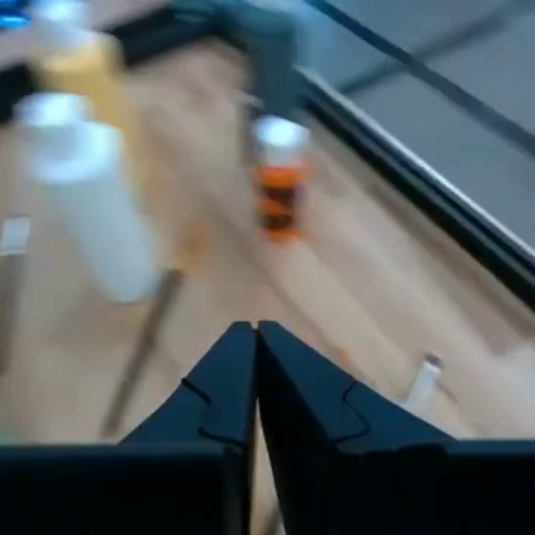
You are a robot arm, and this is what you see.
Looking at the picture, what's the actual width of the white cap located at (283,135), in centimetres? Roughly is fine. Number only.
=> 3
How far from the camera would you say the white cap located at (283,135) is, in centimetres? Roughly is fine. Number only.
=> 31
